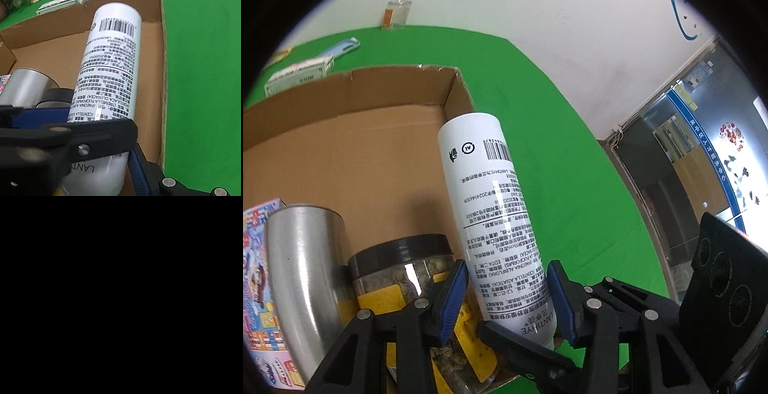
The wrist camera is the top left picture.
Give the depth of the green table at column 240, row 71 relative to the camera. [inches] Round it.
Roughly 8 in
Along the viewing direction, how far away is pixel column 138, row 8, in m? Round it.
Roughly 0.29 m
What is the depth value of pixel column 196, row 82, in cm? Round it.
Roughly 22 cm
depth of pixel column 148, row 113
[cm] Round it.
Roughly 22 cm
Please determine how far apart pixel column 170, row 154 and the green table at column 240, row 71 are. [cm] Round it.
Roughly 15 cm
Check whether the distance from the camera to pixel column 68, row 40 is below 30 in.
Yes
